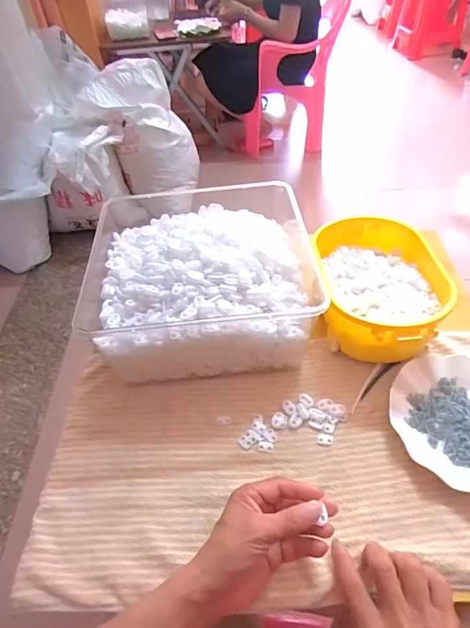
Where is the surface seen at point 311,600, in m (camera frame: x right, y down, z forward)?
(0.074, 0.277, 0.403)

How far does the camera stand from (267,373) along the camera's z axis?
0.59m

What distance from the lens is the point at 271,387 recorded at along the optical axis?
1.875ft

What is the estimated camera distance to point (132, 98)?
1.57m

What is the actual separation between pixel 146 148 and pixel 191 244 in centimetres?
122.3

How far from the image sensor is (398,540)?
43.3cm

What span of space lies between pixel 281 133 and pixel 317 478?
2.19 meters

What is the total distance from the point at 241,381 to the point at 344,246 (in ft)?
0.93

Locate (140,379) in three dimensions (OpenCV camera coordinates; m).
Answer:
(-0.129, 0.089, 0.569)

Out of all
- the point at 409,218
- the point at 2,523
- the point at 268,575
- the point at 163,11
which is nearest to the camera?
the point at 268,575

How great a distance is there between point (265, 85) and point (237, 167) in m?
0.40

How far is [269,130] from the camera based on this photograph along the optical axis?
228.9cm

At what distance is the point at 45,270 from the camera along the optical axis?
160.7cm

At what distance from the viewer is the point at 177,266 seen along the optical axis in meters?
0.54

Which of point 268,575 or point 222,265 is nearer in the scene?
point 268,575

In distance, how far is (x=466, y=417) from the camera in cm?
51.6

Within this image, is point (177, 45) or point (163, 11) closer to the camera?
point (177, 45)

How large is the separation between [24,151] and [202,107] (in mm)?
1065

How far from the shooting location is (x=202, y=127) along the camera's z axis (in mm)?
2175

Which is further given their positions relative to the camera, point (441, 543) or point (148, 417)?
point (148, 417)

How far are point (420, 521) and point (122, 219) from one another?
4.687ft

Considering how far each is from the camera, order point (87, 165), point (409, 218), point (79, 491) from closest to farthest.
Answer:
point (79, 491) → point (87, 165) → point (409, 218)

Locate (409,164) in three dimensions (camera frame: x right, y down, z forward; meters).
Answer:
(0.912, -0.780, 2.176)
